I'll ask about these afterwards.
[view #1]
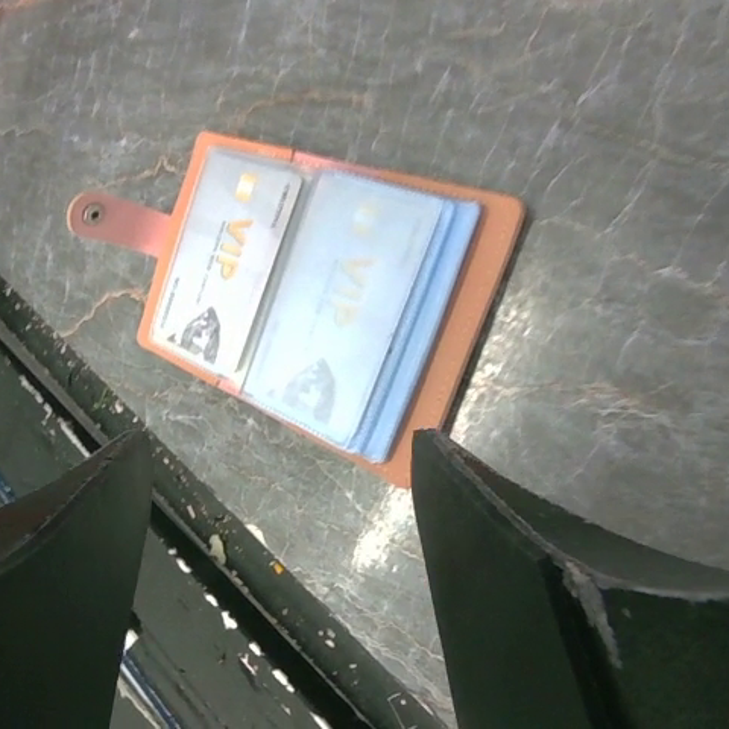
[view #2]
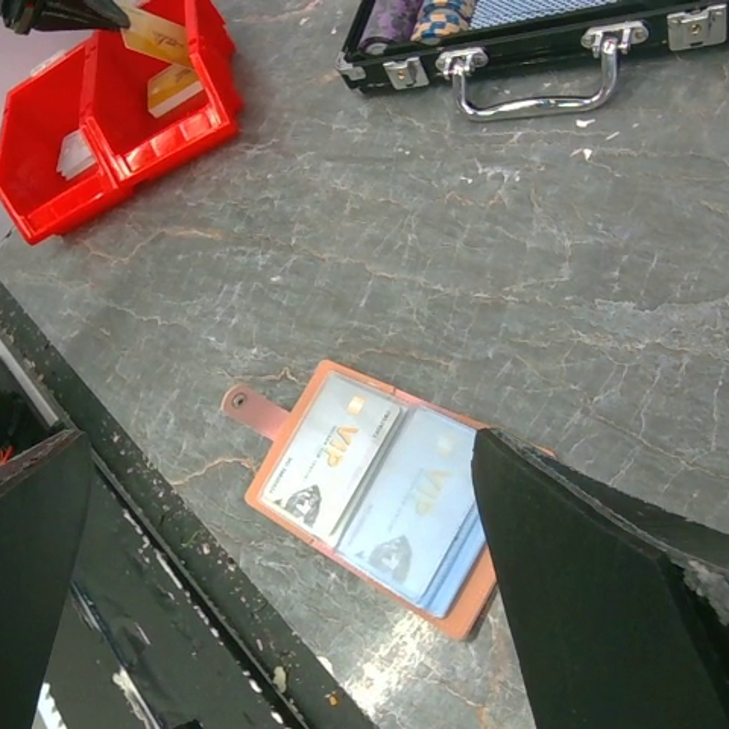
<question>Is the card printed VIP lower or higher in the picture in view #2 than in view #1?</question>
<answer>lower</answer>
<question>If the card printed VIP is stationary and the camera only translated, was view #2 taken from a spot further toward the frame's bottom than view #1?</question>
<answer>no</answer>
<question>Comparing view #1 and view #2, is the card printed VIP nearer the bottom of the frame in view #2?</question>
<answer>yes</answer>
